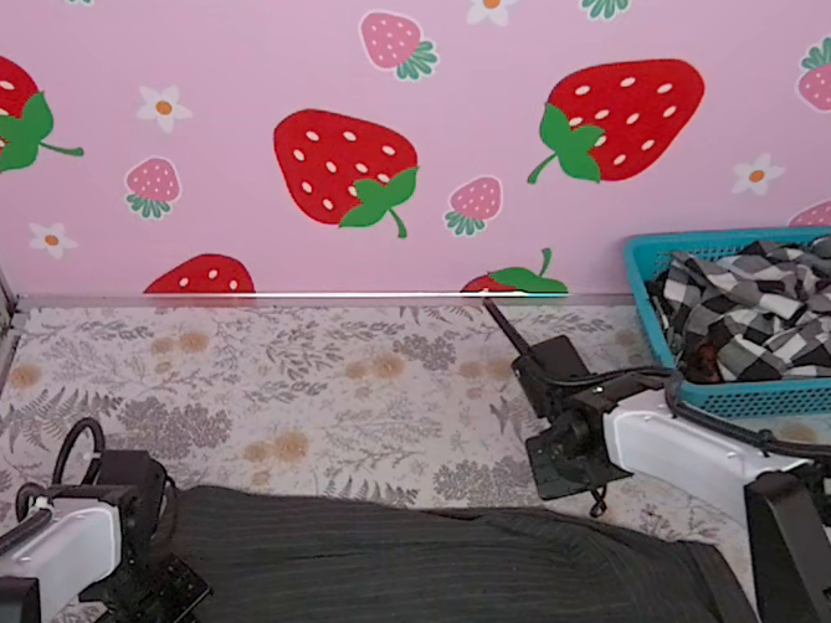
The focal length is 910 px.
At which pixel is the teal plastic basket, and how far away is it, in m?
(735, 315), 1.077 m
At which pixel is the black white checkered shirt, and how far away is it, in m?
(735, 314), 1.077 m
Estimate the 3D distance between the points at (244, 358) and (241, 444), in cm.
13.6
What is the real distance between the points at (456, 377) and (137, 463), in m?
0.474
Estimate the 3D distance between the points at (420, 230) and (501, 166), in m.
0.138
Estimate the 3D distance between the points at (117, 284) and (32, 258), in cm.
11.3
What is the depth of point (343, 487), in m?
1.050
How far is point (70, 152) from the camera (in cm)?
109.3
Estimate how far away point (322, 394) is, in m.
1.136
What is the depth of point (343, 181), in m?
1.131
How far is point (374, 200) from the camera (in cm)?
114.7
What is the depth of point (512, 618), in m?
0.931
